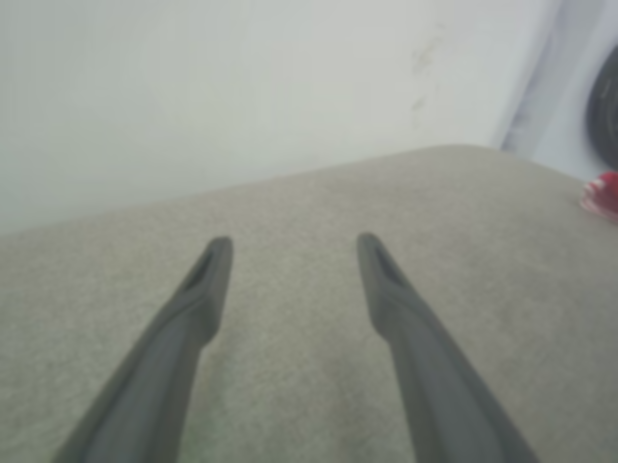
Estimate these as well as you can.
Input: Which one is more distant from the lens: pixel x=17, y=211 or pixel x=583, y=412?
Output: The farther one is pixel x=17, y=211.
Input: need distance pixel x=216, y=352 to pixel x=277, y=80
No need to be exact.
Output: I'd say 43 cm.
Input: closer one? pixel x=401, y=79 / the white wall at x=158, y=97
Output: The white wall at x=158, y=97 is nearer the lens.
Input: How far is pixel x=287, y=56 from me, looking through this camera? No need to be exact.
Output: It's about 46 cm away.
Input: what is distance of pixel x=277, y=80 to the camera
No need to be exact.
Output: The depth is 46 cm.
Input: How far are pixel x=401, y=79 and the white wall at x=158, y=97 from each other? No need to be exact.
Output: Looks like 45 cm.
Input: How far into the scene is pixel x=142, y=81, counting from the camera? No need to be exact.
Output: About 37 cm from the camera.
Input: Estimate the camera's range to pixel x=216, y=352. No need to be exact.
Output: 15 cm from the camera.
